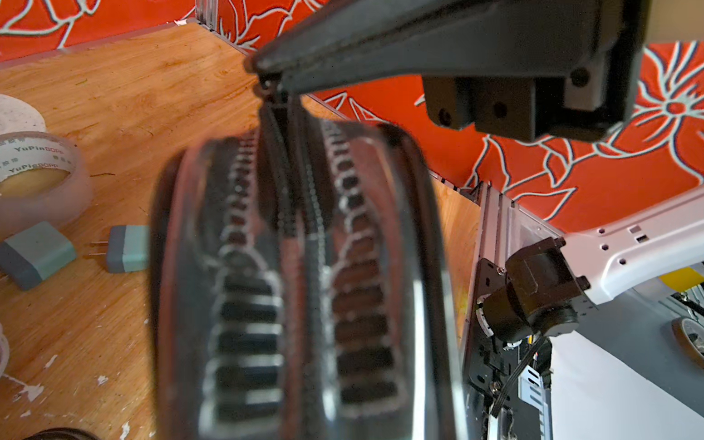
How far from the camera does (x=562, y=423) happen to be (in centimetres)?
41.4

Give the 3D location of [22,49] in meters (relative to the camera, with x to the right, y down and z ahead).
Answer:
(-0.493, -0.239, 0.425)

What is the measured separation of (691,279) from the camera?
59.5 cm

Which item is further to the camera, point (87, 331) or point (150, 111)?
point (150, 111)

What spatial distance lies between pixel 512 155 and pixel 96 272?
0.68 meters

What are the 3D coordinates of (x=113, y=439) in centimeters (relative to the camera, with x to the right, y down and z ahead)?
(-18.5, 15.8, 24.5)

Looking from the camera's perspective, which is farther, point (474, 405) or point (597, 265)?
point (474, 405)

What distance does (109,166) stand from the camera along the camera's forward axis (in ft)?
1.20

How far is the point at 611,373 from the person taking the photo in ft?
1.63

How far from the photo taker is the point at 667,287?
61.5 centimetres

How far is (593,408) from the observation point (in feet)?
1.46

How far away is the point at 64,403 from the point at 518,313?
1.541 feet

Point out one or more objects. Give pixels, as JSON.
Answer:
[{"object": "clear tape roll", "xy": [23, 205]}]

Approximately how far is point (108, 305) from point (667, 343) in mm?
874

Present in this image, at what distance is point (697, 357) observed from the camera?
58.4 centimetres

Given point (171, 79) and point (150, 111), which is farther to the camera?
point (171, 79)

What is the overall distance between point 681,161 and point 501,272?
346 mm

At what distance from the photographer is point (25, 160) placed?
317mm
